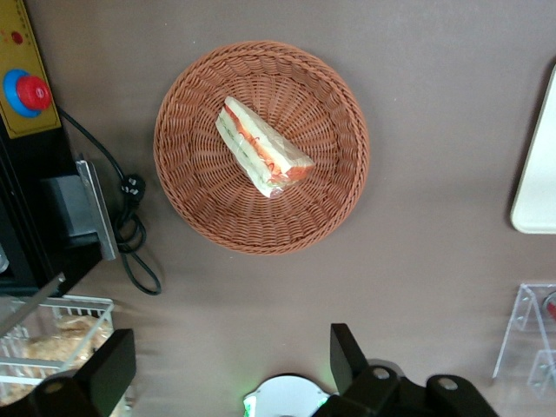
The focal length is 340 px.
<question>Depth to the point at <493, 371>, please.
Options: 63.8 centimeters | 129.6 centimeters</question>
<answer>63.8 centimeters</answer>
<question>How much further from the lens than the sandwich at pixel <261, 148> is the cream tray at pixel <538, 186>?
Options: 9.7 centimeters | 14.8 centimeters | 6.4 centimeters</question>
<answer>9.7 centimeters</answer>
<question>Distance between the cream tray at pixel <538, 186> and the round reddish-brown wicker basket at pixel <192, 204> please
Options: 230.8 centimeters | 109.2 centimeters | 488.0 centimeters | 51.6 centimeters</question>
<answer>51.6 centimeters</answer>
<question>Depth of the round reddish-brown wicker basket at pixel <192, 204> from the viewer?
Options: 27.4 centimeters | 15.2 centimeters | 8.4 centimeters | 49.5 centimeters</question>
<answer>49.5 centimeters</answer>
<question>Which is further into the scene, the point at <500, 236> or the point at <427, 26>?
Options: the point at <500, 236> | the point at <427, 26></question>
<answer>the point at <500, 236></answer>
<question>Measure the straight-line distance from the sandwich at pixel <261, 148> to the point at <427, 26>.
Options: 27.2 centimeters | 103.2 centimeters | 53.0 centimeters</question>
<answer>27.2 centimeters</answer>
<question>For this image, determine the depth of the point at <203, 200>.
Options: 395.5 centimeters | 100.5 centimeters | 199.3 centimeters | 50.6 centimeters</question>
<answer>50.6 centimeters</answer>
<question>From the camera, how far is the point at <320, 172>?
Options: 206.1 centimeters | 102.1 centimeters | 50.6 centimeters | 25.1 centimeters</question>
<answer>50.6 centimeters</answer>
